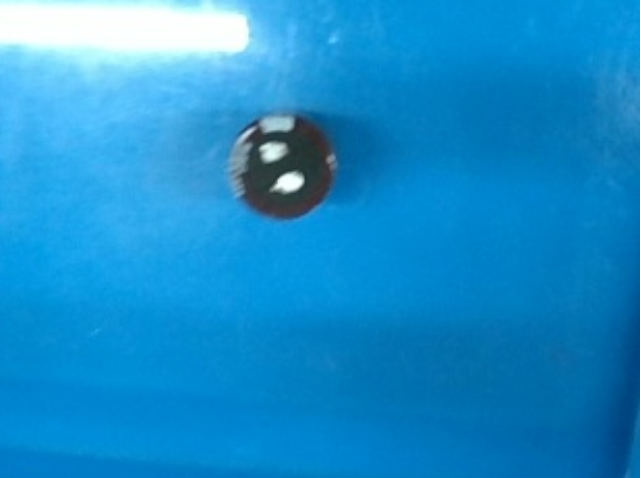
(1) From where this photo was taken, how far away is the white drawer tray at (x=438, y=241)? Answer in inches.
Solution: No white drawer tray in view, so I can't say.
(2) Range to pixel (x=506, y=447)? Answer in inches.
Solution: 11.7 inches
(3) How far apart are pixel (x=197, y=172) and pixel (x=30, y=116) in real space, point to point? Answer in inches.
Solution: 2.4 inches
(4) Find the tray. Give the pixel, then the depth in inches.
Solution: (x=15, y=272), 11.2 inches
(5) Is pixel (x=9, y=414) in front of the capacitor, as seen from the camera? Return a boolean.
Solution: false
